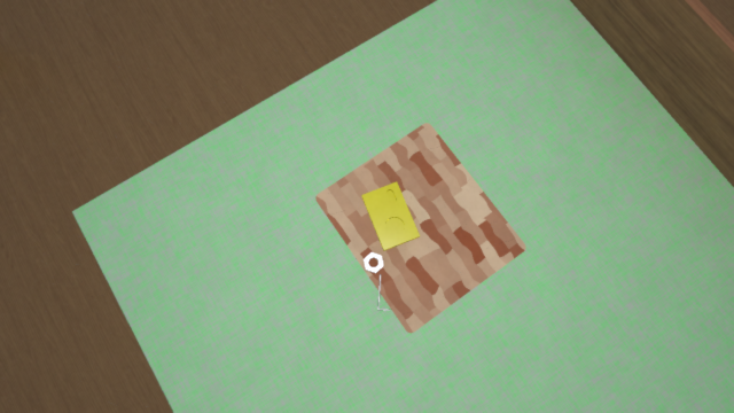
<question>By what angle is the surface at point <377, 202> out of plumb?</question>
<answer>90 deg</answer>
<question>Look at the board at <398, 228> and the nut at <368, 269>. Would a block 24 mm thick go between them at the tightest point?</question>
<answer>no</answer>
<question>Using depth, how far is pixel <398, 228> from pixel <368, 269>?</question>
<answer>96 mm</answer>
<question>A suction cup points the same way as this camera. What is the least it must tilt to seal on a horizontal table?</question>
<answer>14 deg</answer>
